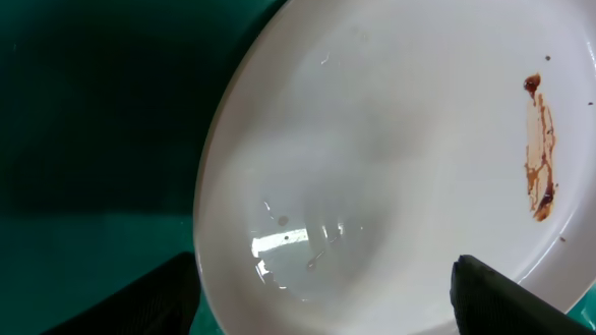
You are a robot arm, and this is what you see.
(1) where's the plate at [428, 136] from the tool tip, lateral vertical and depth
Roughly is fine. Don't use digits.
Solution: right: four centimetres / up: two centimetres / forward: five centimetres
